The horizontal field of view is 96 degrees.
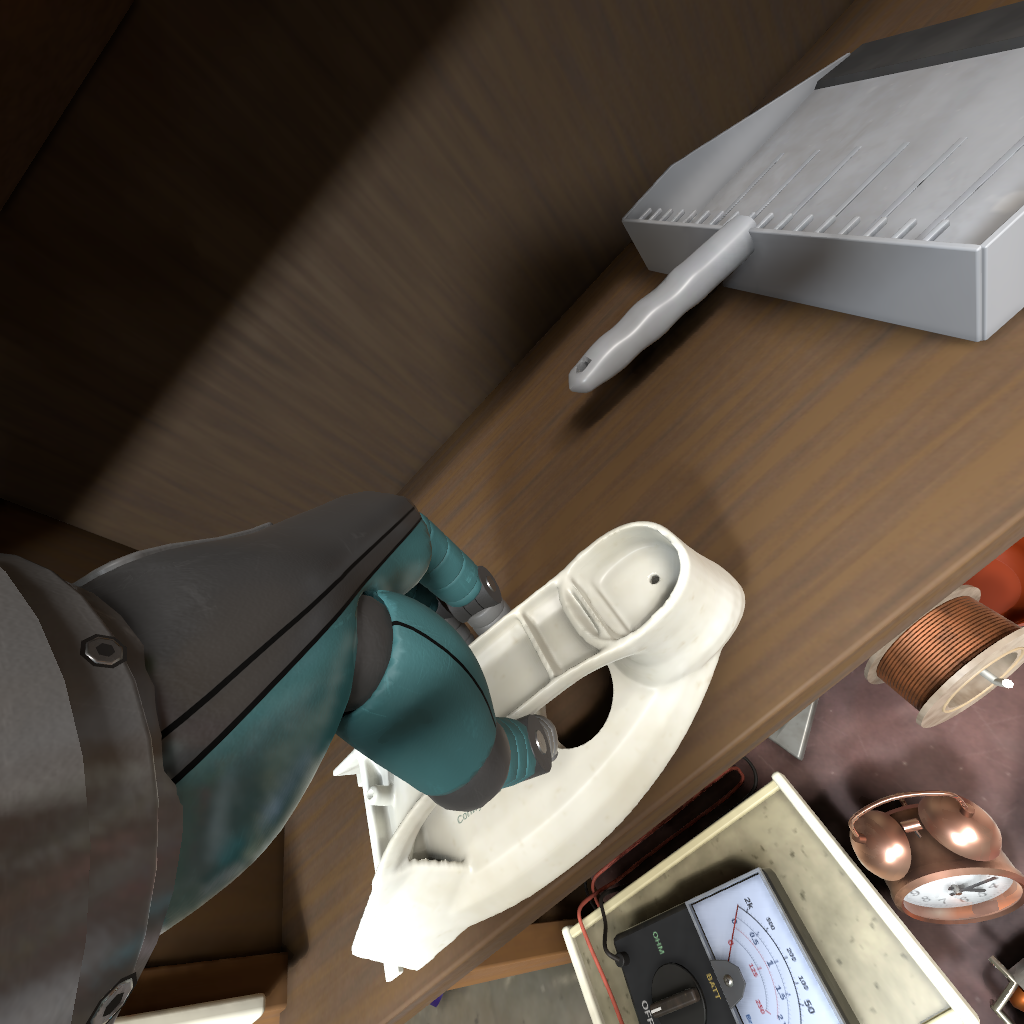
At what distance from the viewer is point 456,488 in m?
0.409

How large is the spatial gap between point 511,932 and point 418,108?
49.2cm

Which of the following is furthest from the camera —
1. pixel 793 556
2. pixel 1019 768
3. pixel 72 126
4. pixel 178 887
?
pixel 1019 768

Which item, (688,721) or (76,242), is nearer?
(688,721)

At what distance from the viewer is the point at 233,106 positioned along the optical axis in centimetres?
29.2

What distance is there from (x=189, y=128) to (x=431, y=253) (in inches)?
6.46

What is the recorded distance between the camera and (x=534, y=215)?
386mm

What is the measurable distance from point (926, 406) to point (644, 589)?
0.505ft

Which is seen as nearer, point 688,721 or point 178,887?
point 178,887

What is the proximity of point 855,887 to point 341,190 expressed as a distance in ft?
1.982

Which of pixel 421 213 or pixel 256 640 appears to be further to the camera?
pixel 421 213

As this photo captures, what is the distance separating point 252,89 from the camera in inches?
11.44

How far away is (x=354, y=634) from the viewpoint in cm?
7.8

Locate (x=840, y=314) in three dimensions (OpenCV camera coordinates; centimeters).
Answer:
(17.5, -10.5, 24.6)

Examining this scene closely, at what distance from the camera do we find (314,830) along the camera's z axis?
31.1 centimetres

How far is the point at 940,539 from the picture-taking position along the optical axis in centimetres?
17.2

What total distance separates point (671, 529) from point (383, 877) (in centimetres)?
19.6

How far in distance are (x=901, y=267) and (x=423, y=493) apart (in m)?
0.362

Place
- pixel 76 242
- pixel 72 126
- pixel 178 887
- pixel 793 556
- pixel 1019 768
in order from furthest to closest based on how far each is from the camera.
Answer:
pixel 1019 768
pixel 76 242
pixel 72 126
pixel 793 556
pixel 178 887

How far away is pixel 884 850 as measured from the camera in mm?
295

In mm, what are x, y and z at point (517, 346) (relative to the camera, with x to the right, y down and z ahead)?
(5, -158, 441)

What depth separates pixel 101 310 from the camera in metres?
0.321

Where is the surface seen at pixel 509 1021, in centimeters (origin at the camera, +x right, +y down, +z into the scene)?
(-0.5, 99.8, 90.4)
